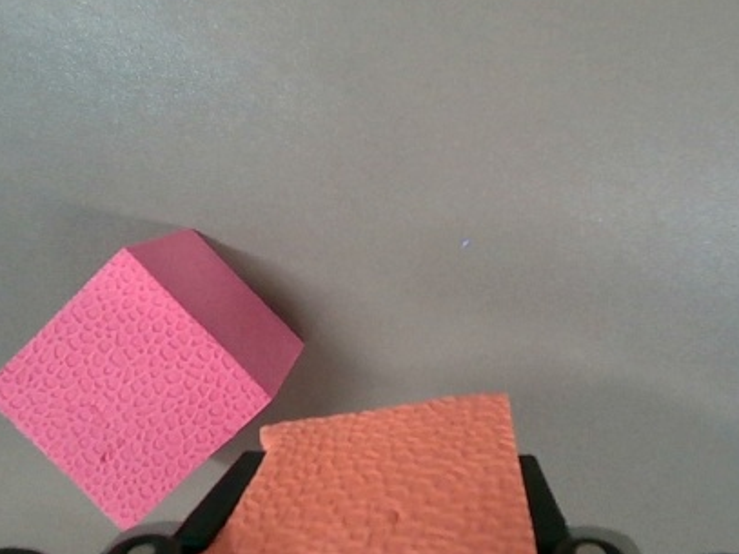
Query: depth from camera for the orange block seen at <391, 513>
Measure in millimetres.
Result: 119 millimetres
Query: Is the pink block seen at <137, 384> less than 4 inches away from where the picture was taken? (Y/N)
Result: N
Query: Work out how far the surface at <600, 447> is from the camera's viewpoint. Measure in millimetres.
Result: 262 millimetres
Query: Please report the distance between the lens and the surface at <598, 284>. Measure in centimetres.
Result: 25.3 centimetres
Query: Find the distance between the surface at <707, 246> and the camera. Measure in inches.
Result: 9.8 inches
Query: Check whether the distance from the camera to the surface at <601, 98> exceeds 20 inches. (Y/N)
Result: N
